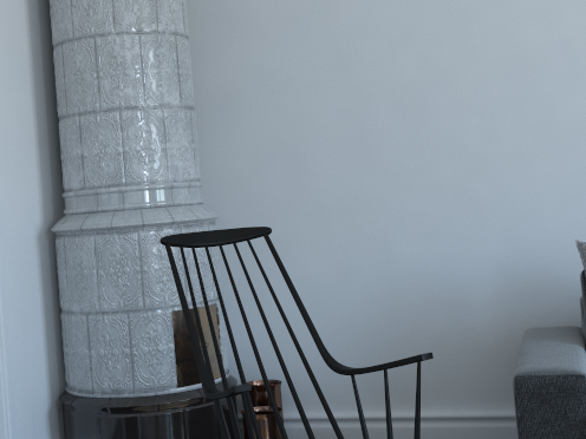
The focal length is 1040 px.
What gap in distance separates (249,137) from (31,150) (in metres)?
0.99

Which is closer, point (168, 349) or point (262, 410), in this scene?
point (168, 349)

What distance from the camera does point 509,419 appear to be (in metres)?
4.49

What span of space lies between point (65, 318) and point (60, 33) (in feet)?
3.96

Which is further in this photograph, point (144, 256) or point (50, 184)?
point (50, 184)

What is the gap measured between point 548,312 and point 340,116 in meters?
1.20

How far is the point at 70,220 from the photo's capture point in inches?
169

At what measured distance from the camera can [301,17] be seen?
465 centimetres

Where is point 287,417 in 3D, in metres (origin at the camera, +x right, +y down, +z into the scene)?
(-0.03, 0.88, 4.72)

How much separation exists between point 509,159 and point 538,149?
122 mm

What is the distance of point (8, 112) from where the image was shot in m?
4.20

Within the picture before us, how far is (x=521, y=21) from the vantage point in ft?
14.5

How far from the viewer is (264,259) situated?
4.74 meters

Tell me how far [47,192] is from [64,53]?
24.5 inches

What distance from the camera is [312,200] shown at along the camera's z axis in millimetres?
4670

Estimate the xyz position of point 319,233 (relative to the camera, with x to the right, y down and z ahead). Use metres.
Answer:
(0.11, 0.06, 4.67)

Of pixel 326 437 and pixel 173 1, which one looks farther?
pixel 326 437

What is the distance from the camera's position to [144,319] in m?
4.20

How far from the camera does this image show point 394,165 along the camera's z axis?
4575mm

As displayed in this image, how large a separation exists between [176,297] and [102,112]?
0.82 meters

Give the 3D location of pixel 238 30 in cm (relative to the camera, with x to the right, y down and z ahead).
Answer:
(-25, -87, 472)
